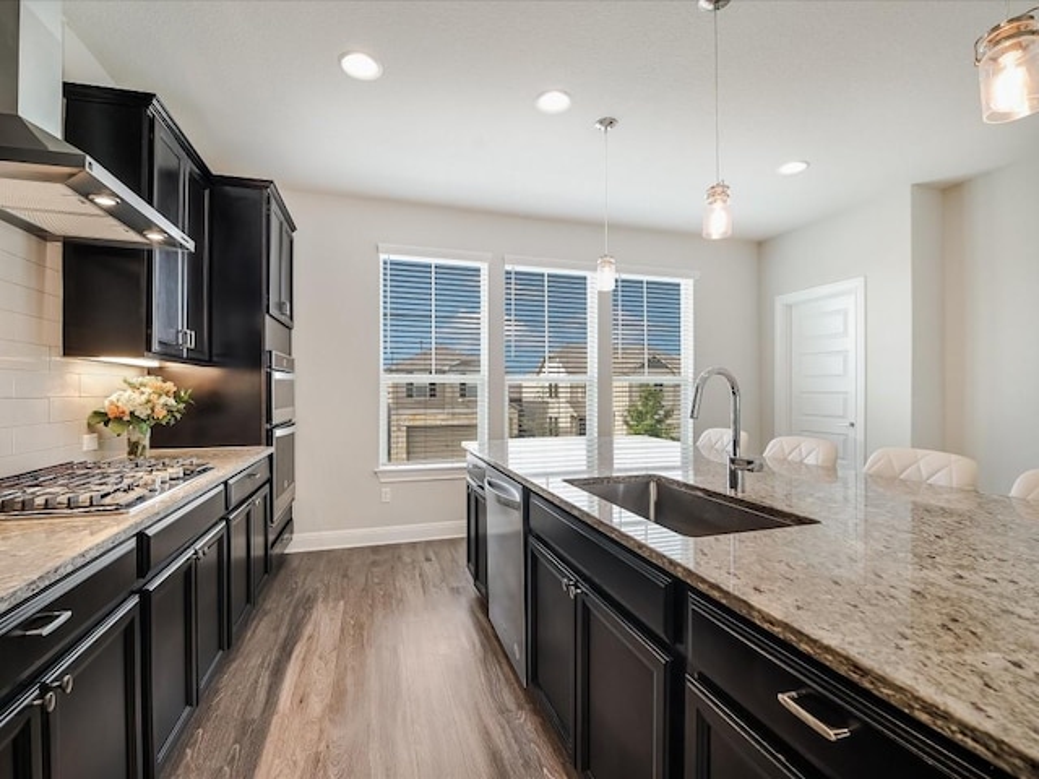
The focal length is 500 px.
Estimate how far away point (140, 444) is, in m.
2.38
